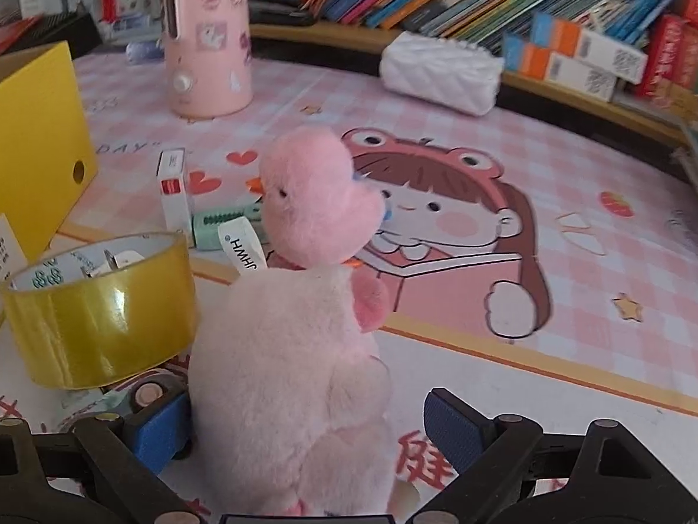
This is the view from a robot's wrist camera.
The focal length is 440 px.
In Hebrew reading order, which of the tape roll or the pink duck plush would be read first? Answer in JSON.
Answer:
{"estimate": "the pink duck plush"}
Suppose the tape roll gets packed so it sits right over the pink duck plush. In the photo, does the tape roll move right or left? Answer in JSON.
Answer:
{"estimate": "right"}
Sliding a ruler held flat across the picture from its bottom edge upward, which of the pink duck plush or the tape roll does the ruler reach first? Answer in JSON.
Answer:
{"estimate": "the tape roll"}
